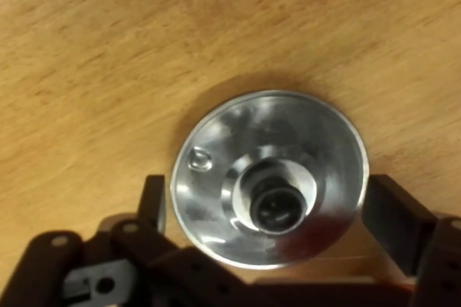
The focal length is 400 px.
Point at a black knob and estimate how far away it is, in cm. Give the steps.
Position in the image: (276, 208)
Endpoints: (275, 233), (281, 177)
Size in the image = sqrt((281 - 275)**2 + (233 - 177)**2) = 56 px
True size ~ 2.5 cm
Distance = focal length * true size / size in the image = 400 * 2.5 / 56 = 17.9 cm
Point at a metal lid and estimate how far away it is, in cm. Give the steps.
Position in the image: (267, 185)
Endpoints: (174, 210), (363, 147)
Size in the image = sqrt((363 - 174)**2 + (210 - 147)**2) = 199 px
True size ~ 8.8 cm
Distance = focal length * true size / size in the image = 400 * 8.8 / 199 = 17.7 cm
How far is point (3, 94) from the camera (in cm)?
17.3
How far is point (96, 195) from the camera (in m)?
0.192
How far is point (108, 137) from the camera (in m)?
0.182
